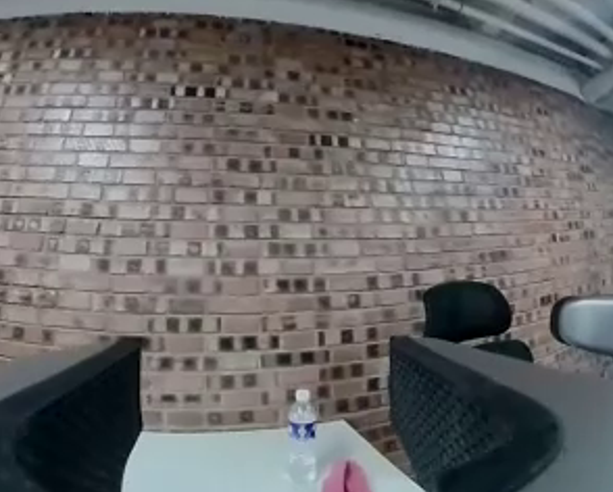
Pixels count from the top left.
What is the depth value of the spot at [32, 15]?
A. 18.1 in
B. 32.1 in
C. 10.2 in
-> B
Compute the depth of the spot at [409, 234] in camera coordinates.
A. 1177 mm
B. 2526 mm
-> A
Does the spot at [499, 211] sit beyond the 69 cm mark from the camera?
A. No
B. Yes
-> B
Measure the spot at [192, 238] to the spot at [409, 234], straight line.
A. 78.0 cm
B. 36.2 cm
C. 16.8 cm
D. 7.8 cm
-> A
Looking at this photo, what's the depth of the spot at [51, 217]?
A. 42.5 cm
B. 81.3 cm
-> B
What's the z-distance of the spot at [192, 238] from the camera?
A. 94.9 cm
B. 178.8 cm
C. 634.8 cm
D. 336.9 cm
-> A
